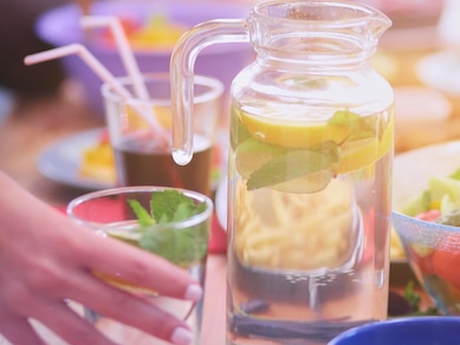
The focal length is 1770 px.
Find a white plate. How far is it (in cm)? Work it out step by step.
Pixel: (70, 161)
Endpoints: (49, 178), (104, 131)
Size in pixels = √((104 − 49)² + (178 − 131)²) = 72 px
Actual size ≈ 6.4 cm
Depth = focal length × actual size / size in pixels = 1770 × 6.4 / 72 = 157.3 cm
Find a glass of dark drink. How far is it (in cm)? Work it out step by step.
Pixel: (155, 134)
Endpoints: (105, 111), (213, 155)
Size in pixels = √((213 − 105)² + (155 − 111)²) = 117 px
Actual size ≈ 9.0 cm
Depth = focal length × actual size / size in pixels = 1770 × 9.0 / 117 = 136.2 cm
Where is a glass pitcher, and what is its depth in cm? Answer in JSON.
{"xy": [299, 181], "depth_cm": 106.9}
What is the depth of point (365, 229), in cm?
110.3
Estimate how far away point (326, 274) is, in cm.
109.5
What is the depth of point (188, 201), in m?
1.029
